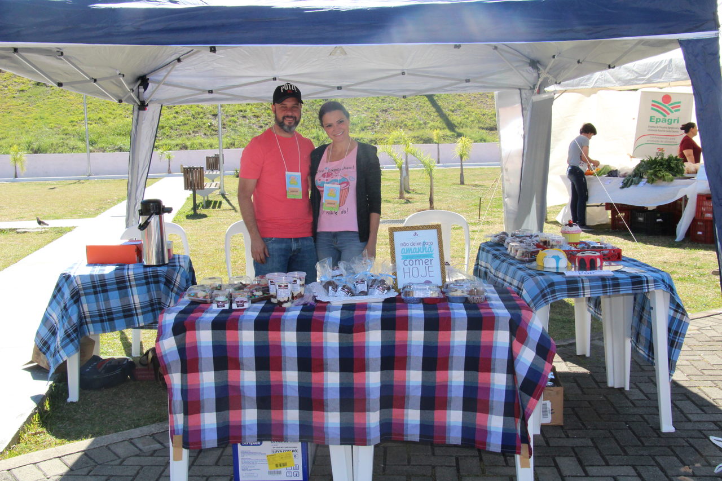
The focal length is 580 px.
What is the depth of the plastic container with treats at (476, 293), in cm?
258.4
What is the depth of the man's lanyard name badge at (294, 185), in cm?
349.0
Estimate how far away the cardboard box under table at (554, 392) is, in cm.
314.1
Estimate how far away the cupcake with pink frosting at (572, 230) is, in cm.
375.6
